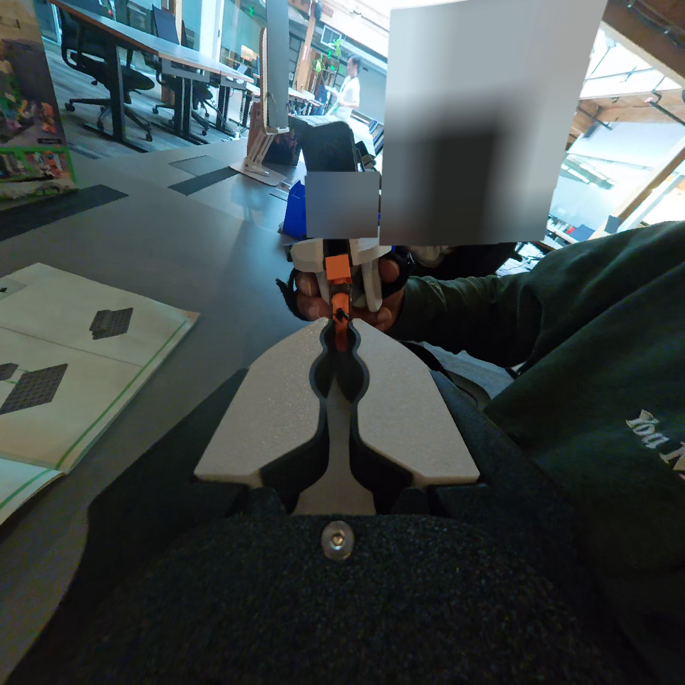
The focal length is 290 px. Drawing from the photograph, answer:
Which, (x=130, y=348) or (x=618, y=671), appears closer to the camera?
(x=618, y=671)

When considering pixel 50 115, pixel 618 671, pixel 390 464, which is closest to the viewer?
pixel 618 671

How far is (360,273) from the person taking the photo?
0.184m

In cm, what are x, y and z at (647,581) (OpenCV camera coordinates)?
(17.0, 13.3, 16.0)

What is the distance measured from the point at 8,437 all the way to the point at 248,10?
766.8 centimetres

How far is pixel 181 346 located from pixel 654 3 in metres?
6.025

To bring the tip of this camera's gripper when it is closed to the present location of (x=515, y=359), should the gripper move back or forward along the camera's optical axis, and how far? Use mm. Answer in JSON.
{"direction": "forward", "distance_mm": 248}

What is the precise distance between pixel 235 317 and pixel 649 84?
6.980 metres

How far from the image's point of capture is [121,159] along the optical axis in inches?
27.99

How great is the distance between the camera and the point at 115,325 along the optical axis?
296mm

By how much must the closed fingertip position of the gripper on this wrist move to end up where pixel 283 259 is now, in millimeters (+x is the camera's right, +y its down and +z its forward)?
(-113, -149, 407)

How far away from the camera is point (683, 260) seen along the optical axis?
244 millimetres

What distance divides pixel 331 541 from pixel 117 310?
363 mm

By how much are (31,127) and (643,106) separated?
7.734m

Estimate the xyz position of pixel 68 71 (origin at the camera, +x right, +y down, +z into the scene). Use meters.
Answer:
(-3.378, -3.338, 3.541)

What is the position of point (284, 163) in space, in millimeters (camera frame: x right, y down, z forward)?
(-272, -843, 1357)

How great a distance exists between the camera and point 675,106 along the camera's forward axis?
13.804ft

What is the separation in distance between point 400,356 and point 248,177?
111.7 centimetres

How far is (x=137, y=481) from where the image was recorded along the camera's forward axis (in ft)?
0.200

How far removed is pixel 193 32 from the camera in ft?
14.941

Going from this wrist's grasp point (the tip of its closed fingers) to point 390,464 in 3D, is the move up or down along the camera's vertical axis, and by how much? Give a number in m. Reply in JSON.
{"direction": "down", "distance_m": 0.037}

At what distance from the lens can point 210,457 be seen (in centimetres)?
6.6

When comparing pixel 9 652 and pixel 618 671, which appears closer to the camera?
pixel 618 671

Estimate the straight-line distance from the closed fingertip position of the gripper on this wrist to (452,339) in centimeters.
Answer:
29.0

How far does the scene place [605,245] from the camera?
0.311m

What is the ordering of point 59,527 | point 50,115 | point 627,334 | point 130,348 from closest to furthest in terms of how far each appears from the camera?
point 59,527 < point 627,334 < point 130,348 < point 50,115

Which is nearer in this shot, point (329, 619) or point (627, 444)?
point (329, 619)
